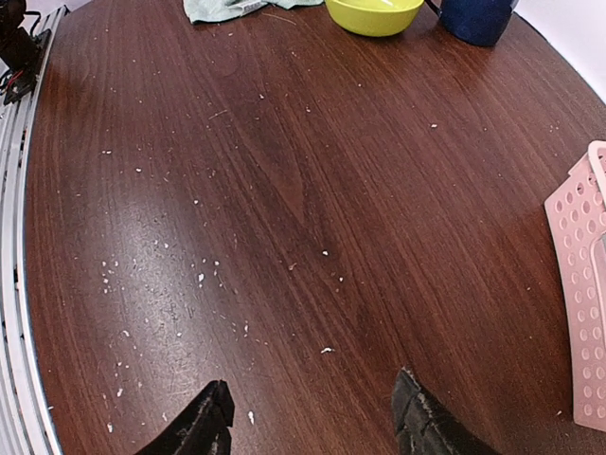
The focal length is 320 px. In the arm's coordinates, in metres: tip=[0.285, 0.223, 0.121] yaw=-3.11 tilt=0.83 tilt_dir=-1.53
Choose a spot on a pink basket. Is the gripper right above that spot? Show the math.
Pink basket: pixel (575, 209)
Going straight down, the gripper lands at: (316, 378)
Gap right in the picture: about 0.197 m
Gap up in the picture: about 0.094 m
Picture right, in the arm's axes = (cos(yaw), sin(yaw)) = (cos(-3.11), sin(-3.11)) = (-1.000, -0.032)
Picture up, in the arm's axes = (-sin(yaw), cos(yaw)) = (0.032, -1.000)
Move = gap right * picture right + gap up * picture up = 0.197 * (-1.000, -0.032) + 0.094 * (0.032, -1.000) = (-0.194, -0.100) m
Target = tip + move = (0.285, 0.223) + (-0.194, -0.100) = (0.091, 0.123) m
Length of the move = sqrt((-0.194)^2 + (-0.100)^2) = 0.218 m
Lined up (within 0.02 m)? 0.218 >= 0.02, so no
